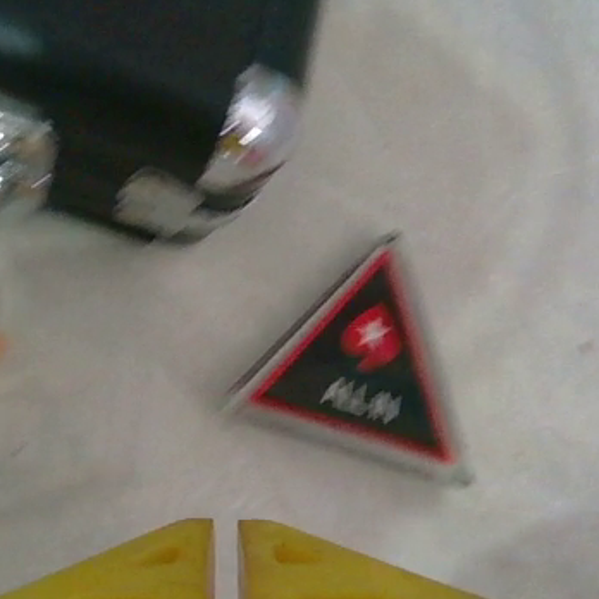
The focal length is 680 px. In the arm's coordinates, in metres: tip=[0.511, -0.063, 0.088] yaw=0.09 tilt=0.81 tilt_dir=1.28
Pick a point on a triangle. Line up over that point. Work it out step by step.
Triangle: pixel (351, 376)
Where the gripper would land: (120, 537)
Offset right in the image ≈ 0.056 m
Offset up in the image ≈ 0.037 m
Image right, in the arm's axes = (cos(yaw), sin(yaw)) = (cos(0.09), sin(0.09)) = (0.996, 0.090)
Image up, in the arm's axes = (-sin(yaw), cos(yaw)) = (-0.090, 0.996)
Move = offset right · image right + offset up · image up = 0.056 · (0.996, 0.090) + 0.037 · (-0.090, 0.996) = (0.052, 0.042) m
New position = tip + move = (0.511, -0.063) + (0.052, 0.042) = (0.563, -0.021) m
Length of the move = √(0.052² + 0.042²) = 0.067 m
Lined up already (within 0.02 m)? 0.067 ≥ 0.02, so no
